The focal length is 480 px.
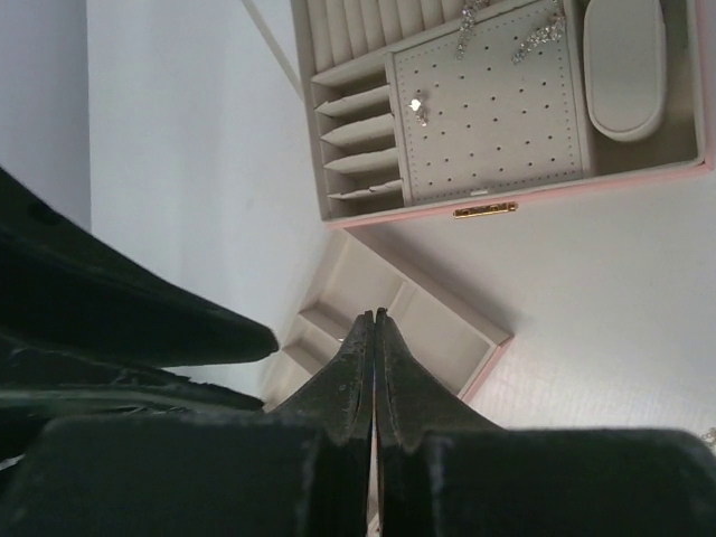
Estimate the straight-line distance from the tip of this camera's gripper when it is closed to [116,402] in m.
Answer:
0.076

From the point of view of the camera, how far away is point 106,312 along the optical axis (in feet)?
0.488

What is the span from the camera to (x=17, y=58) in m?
0.608

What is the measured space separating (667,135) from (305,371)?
0.345 metres

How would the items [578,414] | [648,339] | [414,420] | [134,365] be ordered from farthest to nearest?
[578,414]
[648,339]
[134,365]
[414,420]

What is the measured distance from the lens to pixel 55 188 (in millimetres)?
679

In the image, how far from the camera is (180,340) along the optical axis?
0.159 m

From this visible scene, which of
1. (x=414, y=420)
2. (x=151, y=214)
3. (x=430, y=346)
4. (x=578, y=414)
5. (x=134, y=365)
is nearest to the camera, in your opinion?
(x=414, y=420)

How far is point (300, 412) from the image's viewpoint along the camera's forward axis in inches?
2.92

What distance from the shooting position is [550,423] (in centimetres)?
34.8

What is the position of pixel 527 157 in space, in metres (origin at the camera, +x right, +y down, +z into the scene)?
(0.093, -0.061, 0.259)

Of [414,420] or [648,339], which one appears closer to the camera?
[414,420]

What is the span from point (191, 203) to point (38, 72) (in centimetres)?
29.9

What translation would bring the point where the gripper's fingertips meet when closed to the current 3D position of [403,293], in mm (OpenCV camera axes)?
(32, 4, 249)

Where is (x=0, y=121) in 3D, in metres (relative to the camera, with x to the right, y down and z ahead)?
(-0.441, -0.182, 0.611)

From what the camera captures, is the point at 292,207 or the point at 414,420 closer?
the point at 414,420

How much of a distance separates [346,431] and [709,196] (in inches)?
11.93

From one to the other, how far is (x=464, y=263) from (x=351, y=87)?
15.3cm

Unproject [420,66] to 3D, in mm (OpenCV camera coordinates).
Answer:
(38, -122, 289)

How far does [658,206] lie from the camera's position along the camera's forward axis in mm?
290

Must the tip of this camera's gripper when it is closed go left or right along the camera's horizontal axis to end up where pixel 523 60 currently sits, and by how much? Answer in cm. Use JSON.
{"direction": "right", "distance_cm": 8.3}

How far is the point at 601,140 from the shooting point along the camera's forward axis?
23.9 centimetres

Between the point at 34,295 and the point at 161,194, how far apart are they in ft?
1.513

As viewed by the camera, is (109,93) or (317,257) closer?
(317,257)

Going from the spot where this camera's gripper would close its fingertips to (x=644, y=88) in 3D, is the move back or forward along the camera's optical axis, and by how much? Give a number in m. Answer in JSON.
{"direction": "forward", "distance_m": 0.065}

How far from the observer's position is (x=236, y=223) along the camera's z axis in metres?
0.507

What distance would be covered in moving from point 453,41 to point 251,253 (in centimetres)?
30.2
